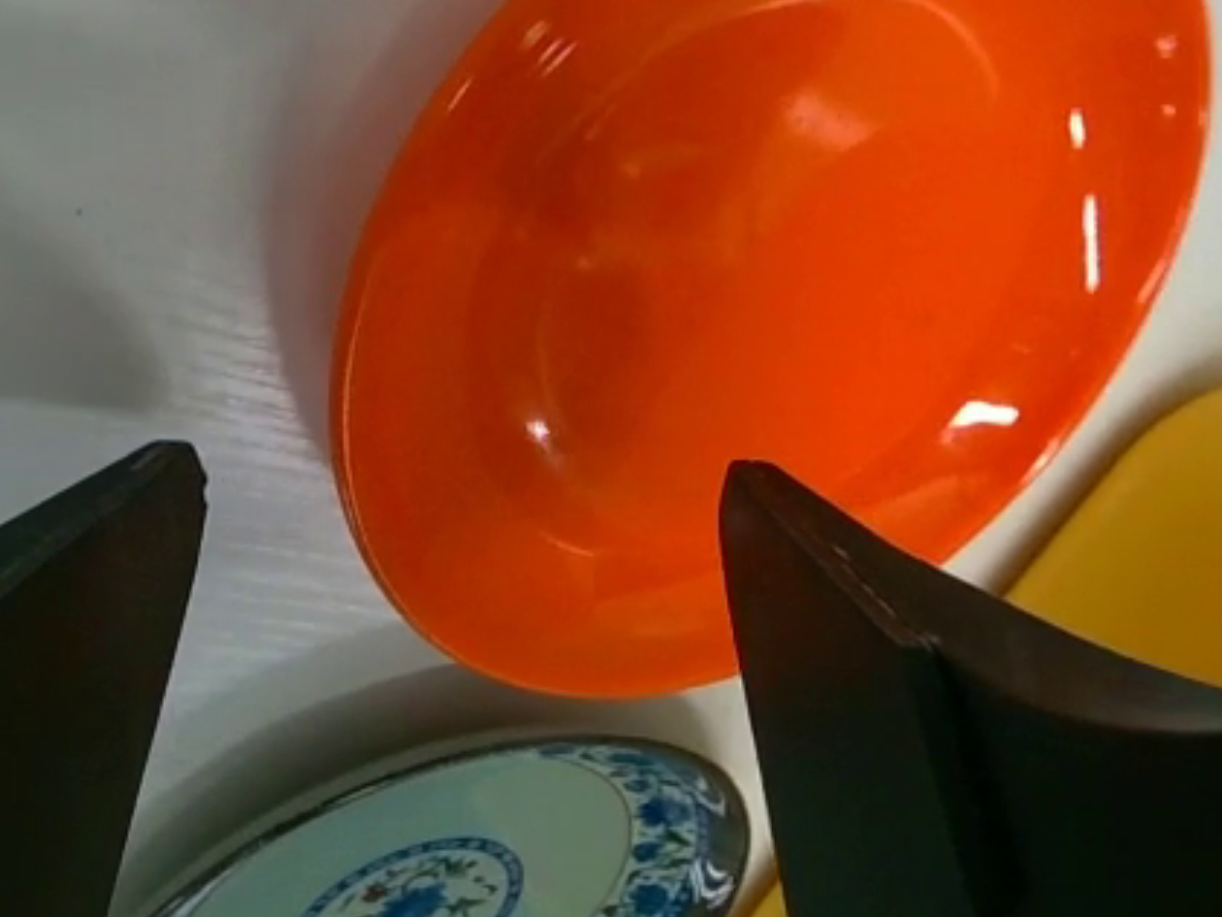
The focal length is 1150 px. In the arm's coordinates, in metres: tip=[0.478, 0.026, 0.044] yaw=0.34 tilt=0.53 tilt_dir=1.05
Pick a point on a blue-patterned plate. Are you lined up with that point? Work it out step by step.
Blue-patterned plate: pixel (536, 889)
Spot straight below the gripper: (410, 410)
Gap right in the picture ≈ 0.028 m
Gap up in the picture ≈ -0.143 m
Picture right, in the arm's axes = (cos(yaw), sin(yaw)) = (cos(0.34), sin(0.34)) = (0.943, 0.333)
Picture up, in the arm's axes = (-sin(yaw), cos(yaw)) = (-0.333, 0.943)
Move = gap right · picture right + gap up · picture up = 0.028 · (0.943, 0.333) + (-0.143) · (-0.333, 0.943) = (0.074, -0.126) m
Goal = tip + move = (0.478, 0.026) + (0.074, -0.126) = (0.552, -0.100) m
Distance to move = √(0.074² + (-0.126)²) = 0.146 m
Lined up (within 0.02 m)? 0.146 ≥ 0.02, so no
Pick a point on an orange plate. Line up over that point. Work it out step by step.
Orange plate: pixel (807, 179)
Spot straight below the gripper: (410, 410)
Gap right in the picture ≈ 0.065 m
Gap up in the picture ≈ 0.025 m
Picture right, in the arm's axes = (cos(yaw), sin(yaw)) = (cos(0.34), sin(0.34)) = (0.943, 0.333)
Picture up, in the arm's axes = (-sin(yaw), cos(yaw)) = (-0.333, 0.943)
Move = gap right · picture right + gap up · picture up = 0.065 · (0.943, 0.333) + 0.025 · (-0.333, 0.943) = (0.053, 0.045) m
Goal = tip + move = (0.478, 0.026) + (0.053, 0.045) = (0.531, 0.071) m
Distance to move = √(0.053² + 0.045²) = 0.070 m
Already lined up (within 0.02 m)? 0.070 ≥ 0.02, so no
